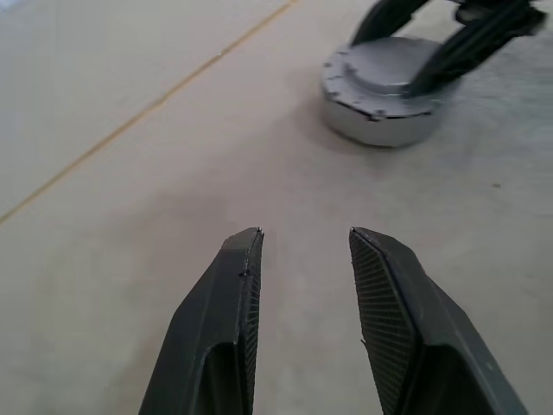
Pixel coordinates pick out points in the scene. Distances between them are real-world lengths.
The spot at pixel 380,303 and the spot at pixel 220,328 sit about 35 millimeters from each other.
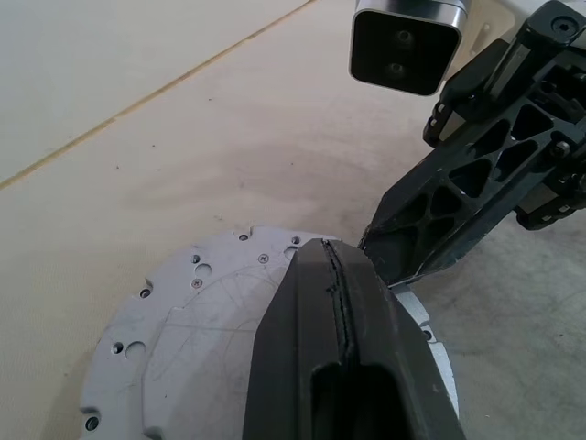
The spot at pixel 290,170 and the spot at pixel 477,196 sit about 110 millimeters from each other.
